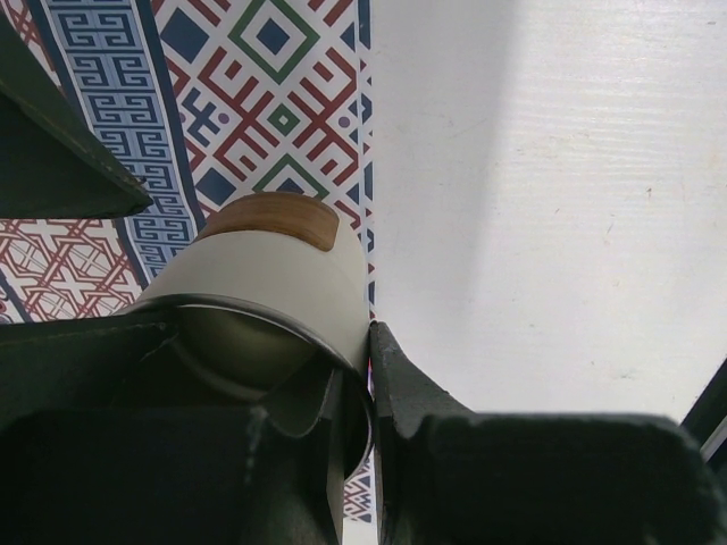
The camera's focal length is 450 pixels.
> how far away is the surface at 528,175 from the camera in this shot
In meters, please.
0.19
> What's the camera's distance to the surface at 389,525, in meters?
0.07
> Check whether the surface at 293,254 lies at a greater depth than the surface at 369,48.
Nope
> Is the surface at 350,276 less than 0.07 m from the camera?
Nope
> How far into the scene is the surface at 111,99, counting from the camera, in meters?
0.19
